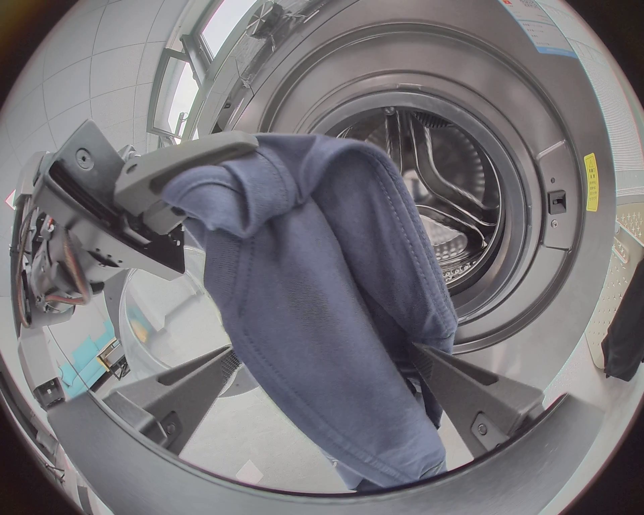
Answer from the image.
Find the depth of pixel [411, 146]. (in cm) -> 33.4 centimeters
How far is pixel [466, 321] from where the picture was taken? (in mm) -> 188 millimeters
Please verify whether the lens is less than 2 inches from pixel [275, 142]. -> no
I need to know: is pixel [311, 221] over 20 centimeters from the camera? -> no
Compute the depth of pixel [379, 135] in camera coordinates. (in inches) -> 14.6 inches
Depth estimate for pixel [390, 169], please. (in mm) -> 70 millimeters
